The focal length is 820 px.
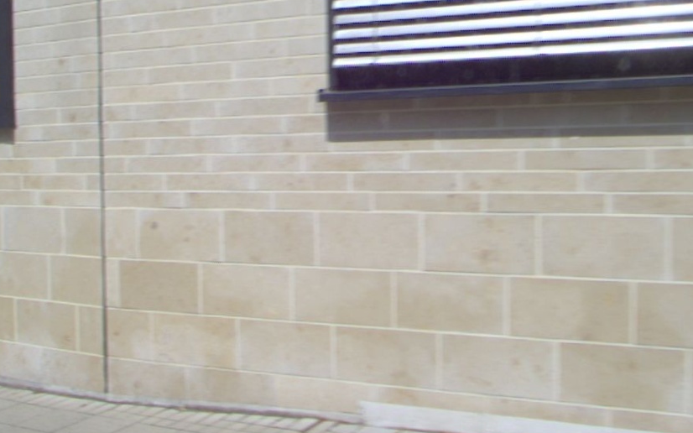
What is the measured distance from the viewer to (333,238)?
13.2ft

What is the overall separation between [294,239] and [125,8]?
1556mm

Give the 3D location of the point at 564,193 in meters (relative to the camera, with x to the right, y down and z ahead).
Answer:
(0.95, -0.10, 3.63)

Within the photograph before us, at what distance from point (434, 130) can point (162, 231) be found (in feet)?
5.19

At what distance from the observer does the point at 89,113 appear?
455cm

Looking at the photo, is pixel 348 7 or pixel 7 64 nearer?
pixel 348 7

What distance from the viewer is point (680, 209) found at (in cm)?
349

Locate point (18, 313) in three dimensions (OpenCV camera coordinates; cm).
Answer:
(-197, 56, 490)

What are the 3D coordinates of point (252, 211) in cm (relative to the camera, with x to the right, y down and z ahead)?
(-48, -3, 418)

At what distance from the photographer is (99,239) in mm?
4570

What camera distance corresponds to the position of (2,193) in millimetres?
4945

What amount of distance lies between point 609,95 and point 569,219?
0.54 metres

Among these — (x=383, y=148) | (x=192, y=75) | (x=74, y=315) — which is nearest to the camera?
(x=383, y=148)

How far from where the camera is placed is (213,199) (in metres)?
4.25

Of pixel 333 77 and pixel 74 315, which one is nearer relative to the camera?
pixel 333 77

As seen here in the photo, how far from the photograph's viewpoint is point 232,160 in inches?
166

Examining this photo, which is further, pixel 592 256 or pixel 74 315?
pixel 74 315

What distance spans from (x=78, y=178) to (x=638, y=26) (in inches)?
119

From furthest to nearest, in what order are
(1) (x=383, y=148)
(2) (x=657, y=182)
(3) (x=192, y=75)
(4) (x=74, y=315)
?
(4) (x=74, y=315), (3) (x=192, y=75), (1) (x=383, y=148), (2) (x=657, y=182)

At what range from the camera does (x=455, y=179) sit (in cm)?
379

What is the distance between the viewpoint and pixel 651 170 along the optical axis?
3.51m

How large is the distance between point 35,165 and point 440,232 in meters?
2.48

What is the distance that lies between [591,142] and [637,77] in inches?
12.6
